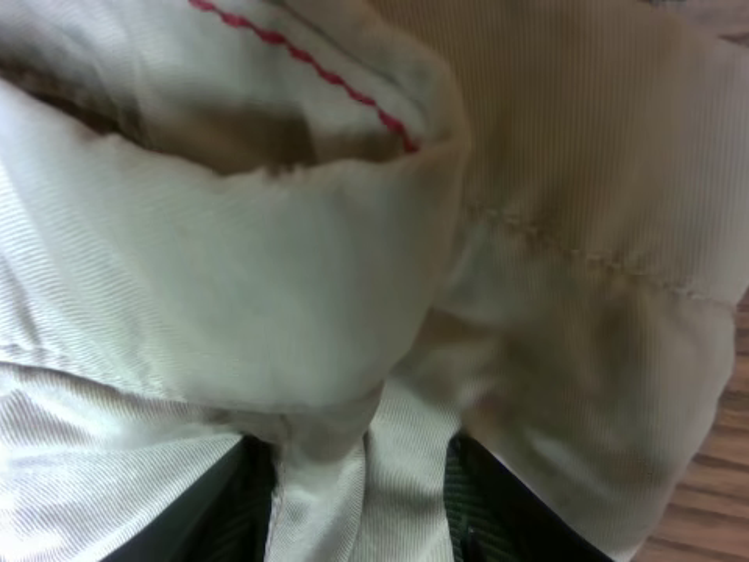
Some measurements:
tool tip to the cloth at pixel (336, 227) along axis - 0.6 cm
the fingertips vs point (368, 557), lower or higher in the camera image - higher
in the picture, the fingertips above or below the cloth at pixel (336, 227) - below
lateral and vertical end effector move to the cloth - 0.3 cm to the left; 4.5 cm up
